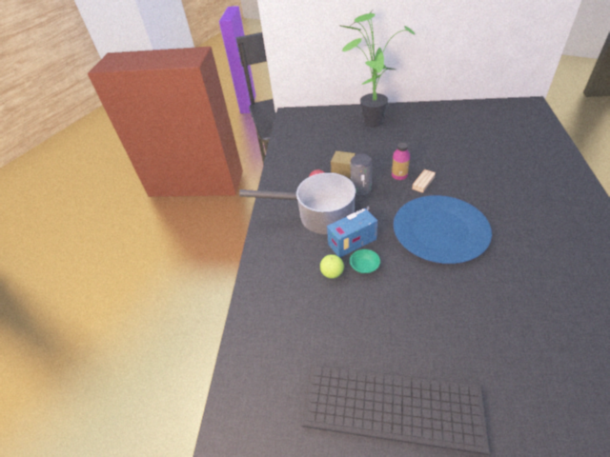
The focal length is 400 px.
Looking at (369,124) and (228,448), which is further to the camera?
(369,124)

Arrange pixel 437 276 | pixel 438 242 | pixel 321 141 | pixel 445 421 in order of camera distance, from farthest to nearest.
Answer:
pixel 321 141 > pixel 438 242 > pixel 437 276 > pixel 445 421

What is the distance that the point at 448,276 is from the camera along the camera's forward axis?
104.5cm

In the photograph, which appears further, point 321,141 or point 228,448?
point 321,141

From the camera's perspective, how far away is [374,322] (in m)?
0.97

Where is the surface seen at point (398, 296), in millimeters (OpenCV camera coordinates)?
(237, 172, 1017)

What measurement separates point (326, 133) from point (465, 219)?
25.18 inches

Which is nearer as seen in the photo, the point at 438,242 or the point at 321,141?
the point at 438,242

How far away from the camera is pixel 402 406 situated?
820 mm

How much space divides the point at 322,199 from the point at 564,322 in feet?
2.36

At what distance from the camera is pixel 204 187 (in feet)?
8.32

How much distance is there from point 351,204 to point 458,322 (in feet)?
1.38

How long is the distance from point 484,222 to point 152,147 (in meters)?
1.89

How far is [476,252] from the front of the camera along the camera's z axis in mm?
1072

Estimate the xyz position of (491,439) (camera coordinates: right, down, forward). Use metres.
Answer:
(0.359, 0.407, 0.776)

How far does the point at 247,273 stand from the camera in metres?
1.11

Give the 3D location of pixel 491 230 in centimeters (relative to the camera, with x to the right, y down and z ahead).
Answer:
(51.7, 0.7, 111.8)

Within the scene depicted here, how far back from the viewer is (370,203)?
1.26 m

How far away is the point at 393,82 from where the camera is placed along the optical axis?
160.7cm

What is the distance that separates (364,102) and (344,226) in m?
0.63

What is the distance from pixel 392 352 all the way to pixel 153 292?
5.030 feet

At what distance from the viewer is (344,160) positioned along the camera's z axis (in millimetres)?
1300

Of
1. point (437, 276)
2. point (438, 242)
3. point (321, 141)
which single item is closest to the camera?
point (437, 276)
